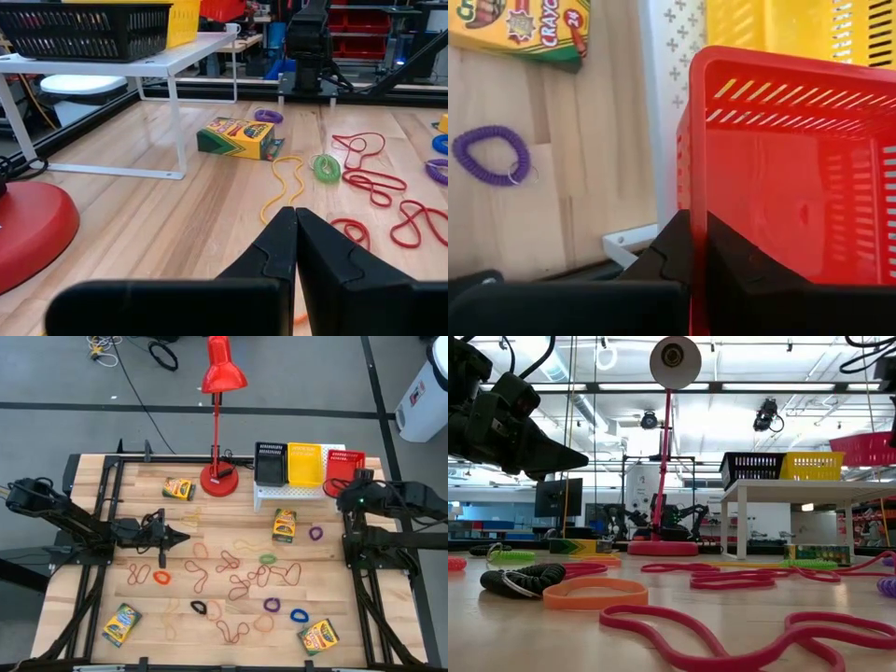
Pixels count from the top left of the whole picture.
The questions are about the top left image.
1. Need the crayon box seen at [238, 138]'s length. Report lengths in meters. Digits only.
0.111
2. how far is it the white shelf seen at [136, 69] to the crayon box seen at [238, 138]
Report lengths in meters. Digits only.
0.155
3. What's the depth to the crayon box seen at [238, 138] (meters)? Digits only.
0.416
